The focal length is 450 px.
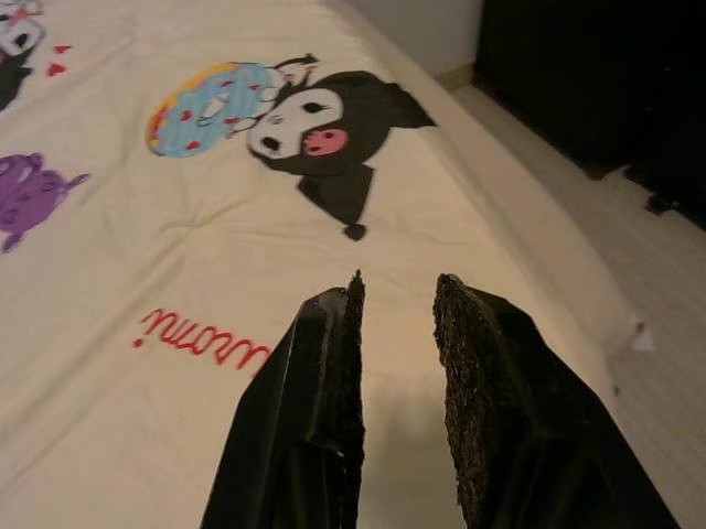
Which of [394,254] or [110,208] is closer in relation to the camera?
[394,254]

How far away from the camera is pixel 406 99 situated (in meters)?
0.373

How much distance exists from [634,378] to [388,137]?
0.638 metres

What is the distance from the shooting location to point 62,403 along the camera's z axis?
0.870ft

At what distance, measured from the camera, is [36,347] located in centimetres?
28.8

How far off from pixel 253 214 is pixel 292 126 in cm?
9.0

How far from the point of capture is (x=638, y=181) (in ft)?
2.879

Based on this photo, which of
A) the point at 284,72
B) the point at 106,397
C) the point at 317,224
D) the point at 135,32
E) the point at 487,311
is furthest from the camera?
the point at 135,32

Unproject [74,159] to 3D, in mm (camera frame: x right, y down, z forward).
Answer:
(-241, -88, 386)

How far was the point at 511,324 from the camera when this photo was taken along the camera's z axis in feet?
0.262

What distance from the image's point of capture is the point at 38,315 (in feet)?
0.993

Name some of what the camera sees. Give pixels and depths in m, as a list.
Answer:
- red lettering [204, 335]: 0.281 m

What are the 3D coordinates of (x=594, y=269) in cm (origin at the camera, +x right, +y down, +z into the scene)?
(18.2, 0.7, 33.5)

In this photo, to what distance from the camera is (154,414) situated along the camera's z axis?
256mm

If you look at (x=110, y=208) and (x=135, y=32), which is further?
(x=135, y=32)

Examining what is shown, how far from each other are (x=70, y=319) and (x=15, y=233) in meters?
0.105

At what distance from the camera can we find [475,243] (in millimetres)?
288

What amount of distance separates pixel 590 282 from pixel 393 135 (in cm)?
18.4
